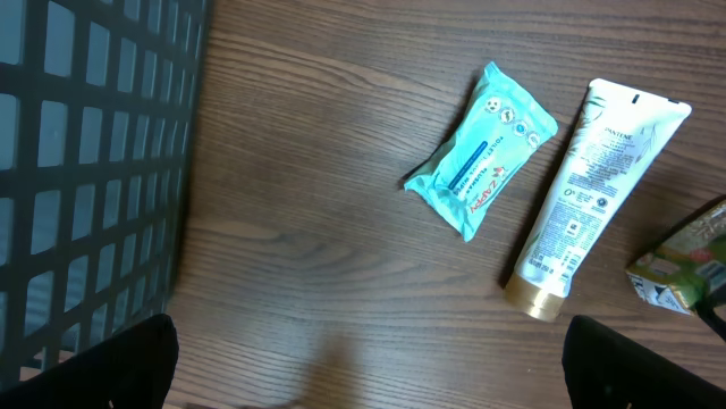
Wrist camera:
Depth-wise, along the approach, the teal wipes pack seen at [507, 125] lies in front of the fingers by 232 millimeters.
Distance from the claw tips to the white tube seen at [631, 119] is estimated at 328 millimeters.
The lateral move that lines the hand up with the teal wipes pack is 118 millimeters to the right.
